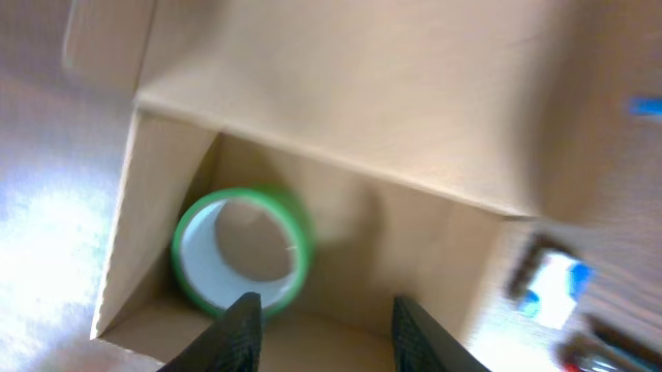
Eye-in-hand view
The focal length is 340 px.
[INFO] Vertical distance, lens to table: 257 mm
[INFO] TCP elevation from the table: 168 mm
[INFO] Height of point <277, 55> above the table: 99 mm
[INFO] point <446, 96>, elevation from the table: 98 mm
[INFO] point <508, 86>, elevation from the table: 98 mm
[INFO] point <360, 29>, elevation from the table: 97 mm
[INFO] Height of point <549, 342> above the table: 0 mm
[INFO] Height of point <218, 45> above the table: 100 mm
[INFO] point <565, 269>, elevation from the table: 16 mm
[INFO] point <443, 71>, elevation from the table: 97 mm
